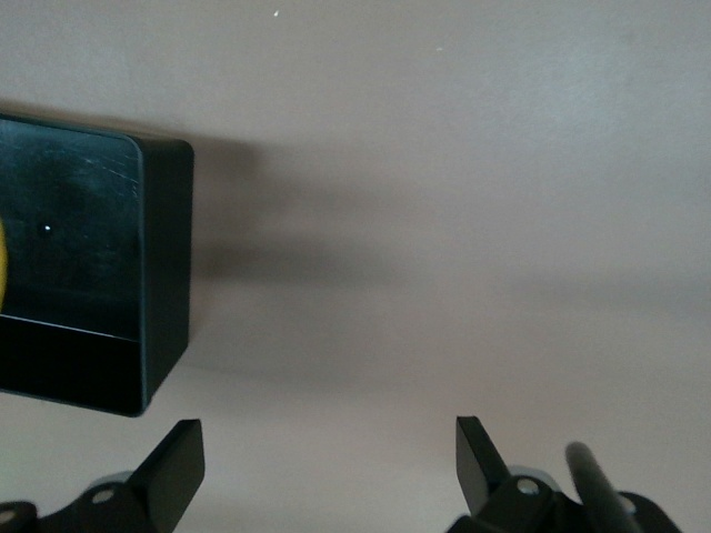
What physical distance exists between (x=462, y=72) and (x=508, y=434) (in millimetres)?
369

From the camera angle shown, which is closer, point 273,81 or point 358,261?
point 273,81

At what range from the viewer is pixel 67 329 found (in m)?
0.46

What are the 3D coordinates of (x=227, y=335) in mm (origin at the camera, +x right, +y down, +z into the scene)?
(-142, 73, 464)

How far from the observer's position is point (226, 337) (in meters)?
0.47

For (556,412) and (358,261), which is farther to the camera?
(556,412)

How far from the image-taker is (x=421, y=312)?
0.43 metres

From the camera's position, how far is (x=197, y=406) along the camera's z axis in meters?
0.50

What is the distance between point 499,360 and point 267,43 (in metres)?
0.37

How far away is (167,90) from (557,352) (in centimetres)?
44.8

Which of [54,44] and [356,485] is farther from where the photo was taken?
[356,485]

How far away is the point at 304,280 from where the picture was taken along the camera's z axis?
43.3 centimetres

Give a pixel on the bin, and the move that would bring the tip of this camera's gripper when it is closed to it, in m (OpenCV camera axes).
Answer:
(156, 278), offset (-0.155, -0.052, 0.187)

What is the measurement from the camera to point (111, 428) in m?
0.52

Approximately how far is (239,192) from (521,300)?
29.1 centimetres

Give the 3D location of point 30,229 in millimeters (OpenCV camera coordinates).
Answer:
(-331, -39, 430)

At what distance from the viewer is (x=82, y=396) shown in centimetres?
38.3

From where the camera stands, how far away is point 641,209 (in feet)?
1.23
